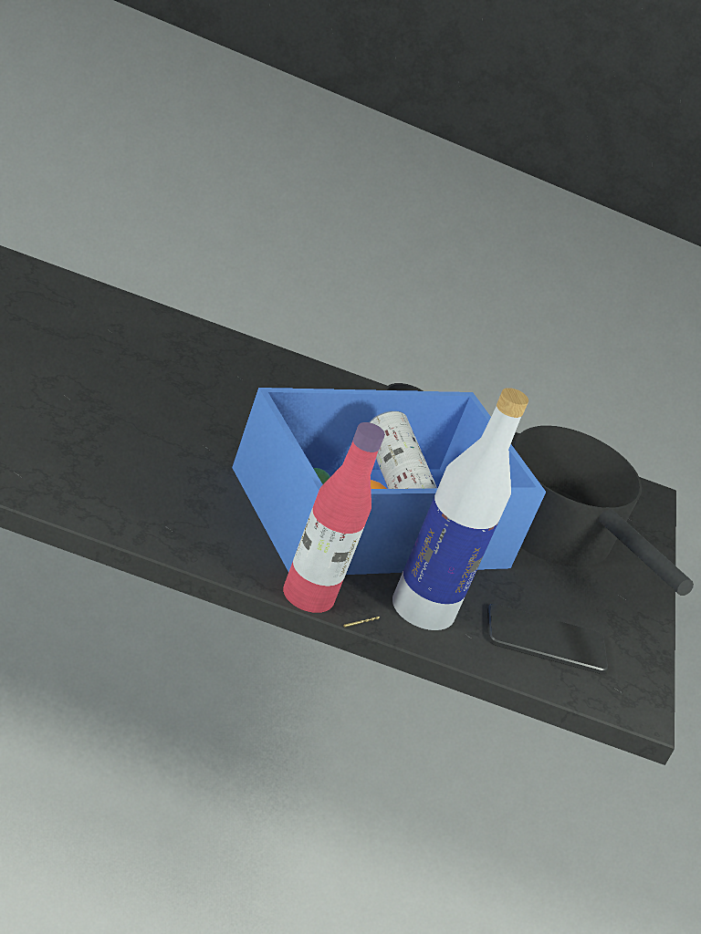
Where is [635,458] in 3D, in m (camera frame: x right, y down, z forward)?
(0.673, -0.020, 3.990)

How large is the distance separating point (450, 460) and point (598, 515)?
0.704 ft

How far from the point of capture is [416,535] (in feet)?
6.416

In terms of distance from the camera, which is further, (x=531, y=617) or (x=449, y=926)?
(x=449, y=926)

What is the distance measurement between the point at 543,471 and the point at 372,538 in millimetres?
374

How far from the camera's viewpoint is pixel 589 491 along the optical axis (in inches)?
87.15

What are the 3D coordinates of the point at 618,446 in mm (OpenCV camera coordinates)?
(635, -49, 4011)

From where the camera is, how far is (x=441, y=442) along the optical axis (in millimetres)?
2156

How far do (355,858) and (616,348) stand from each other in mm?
2081

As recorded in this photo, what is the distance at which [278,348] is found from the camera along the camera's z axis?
2.314 meters

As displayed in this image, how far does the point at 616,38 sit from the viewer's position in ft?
16.145

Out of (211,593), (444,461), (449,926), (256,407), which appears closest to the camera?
(211,593)

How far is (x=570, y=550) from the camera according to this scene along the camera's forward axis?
208.8 cm

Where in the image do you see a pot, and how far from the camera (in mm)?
(588, 483), 2211 mm

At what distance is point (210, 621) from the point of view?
3.049 meters

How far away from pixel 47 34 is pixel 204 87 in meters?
0.477

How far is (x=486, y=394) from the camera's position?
4019mm

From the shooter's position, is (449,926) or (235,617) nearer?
(449,926)
